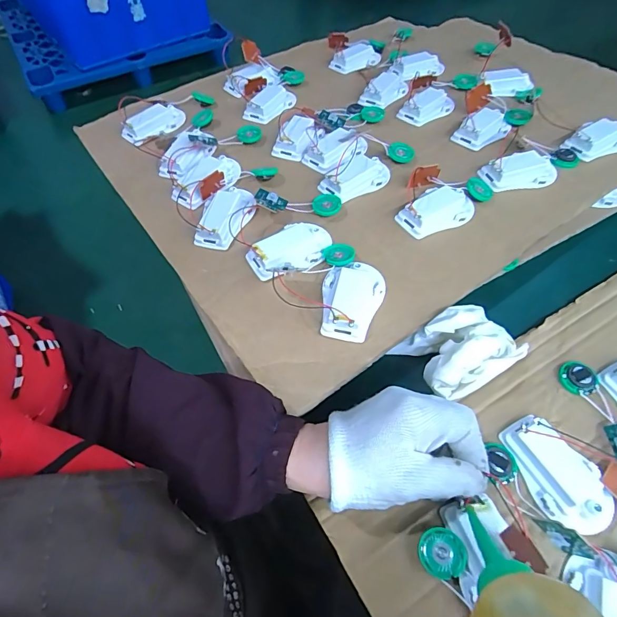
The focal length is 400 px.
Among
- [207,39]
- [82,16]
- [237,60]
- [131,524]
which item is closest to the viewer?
[131,524]

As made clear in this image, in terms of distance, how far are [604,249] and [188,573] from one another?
0.462 m

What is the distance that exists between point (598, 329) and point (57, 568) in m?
0.415

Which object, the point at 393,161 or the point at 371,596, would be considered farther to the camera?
the point at 393,161

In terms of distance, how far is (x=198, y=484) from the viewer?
0.258 meters

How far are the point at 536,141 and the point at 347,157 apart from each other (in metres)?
0.217

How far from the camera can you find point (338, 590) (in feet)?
1.610

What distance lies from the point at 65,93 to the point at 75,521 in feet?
7.677

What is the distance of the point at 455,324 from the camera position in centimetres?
32.0

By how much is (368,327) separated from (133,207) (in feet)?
0.921

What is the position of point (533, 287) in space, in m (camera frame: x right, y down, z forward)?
(0.218, -0.020, 0.390)

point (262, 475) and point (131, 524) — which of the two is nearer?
point (131, 524)

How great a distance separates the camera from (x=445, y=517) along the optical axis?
10.82 inches

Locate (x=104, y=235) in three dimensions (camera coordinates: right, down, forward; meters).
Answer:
(-0.902, -0.325, 1.781)

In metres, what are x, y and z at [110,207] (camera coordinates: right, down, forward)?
(-0.885, -0.451, 1.804)

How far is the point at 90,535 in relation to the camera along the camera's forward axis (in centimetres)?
17.1

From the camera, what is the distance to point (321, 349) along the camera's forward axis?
0.332 m

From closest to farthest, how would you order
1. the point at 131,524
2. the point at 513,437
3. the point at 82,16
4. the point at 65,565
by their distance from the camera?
the point at 65,565 < the point at 131,524 < the point at 513,437 < the point at 82,16

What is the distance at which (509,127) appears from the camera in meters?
0.471

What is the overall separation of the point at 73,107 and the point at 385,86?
1974 mm

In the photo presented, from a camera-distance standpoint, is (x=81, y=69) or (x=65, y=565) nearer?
(x=65, y=565)

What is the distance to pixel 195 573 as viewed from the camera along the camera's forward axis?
20.7cm

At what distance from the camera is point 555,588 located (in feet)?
0.523
